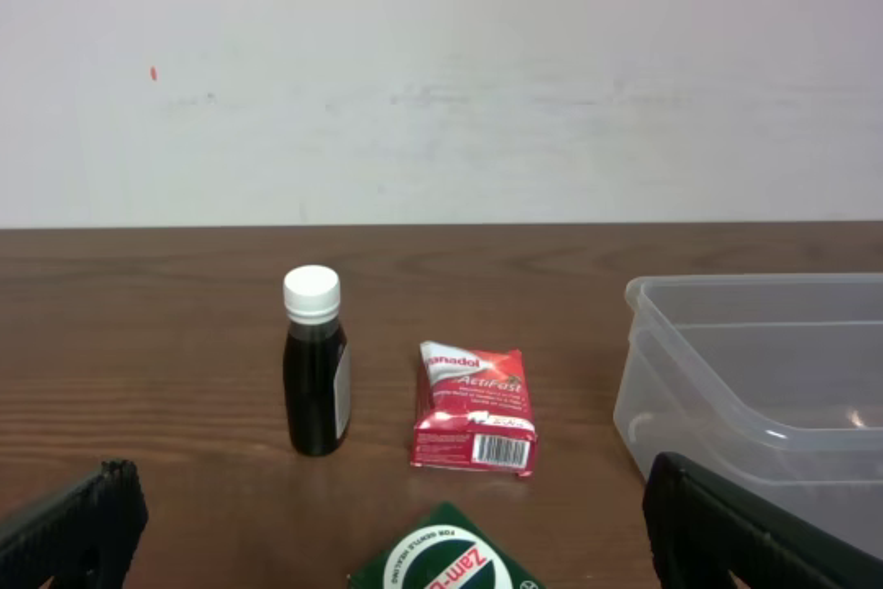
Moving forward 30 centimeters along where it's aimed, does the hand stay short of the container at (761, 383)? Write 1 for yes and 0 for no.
0
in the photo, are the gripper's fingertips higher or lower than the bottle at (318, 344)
lower
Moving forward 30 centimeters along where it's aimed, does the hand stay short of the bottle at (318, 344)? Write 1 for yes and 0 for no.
0
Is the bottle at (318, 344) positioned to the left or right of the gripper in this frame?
left
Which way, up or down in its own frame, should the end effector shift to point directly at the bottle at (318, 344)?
down
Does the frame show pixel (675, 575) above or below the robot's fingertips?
below
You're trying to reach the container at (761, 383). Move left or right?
right
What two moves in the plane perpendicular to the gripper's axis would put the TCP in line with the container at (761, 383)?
right by 24.1 centimeters, down by 12.4 centimeters
